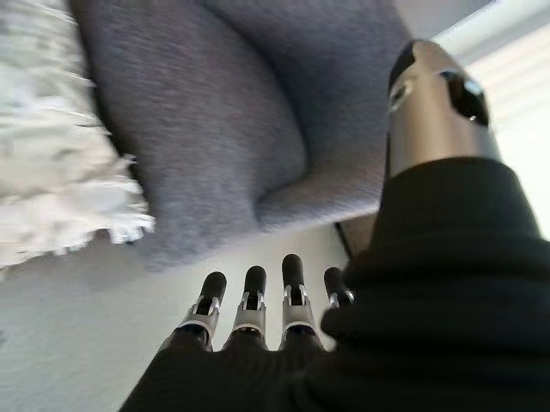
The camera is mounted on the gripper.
the surface at <184, 299> depth from viewpoint	765 mm.
camera-to-surface at <273, 262> distance	1133 mm.
nearest to cam (the surface at <333, 167>|the surface at <374, 178>)	The surface at <374, 178>.
sensor-to-surface at <380, 133> distance	712 mm.
the surface at <231, 285> depth	922 mm.
the surface at <333, 167> distance from the surface at <374, 178>	184 mm.
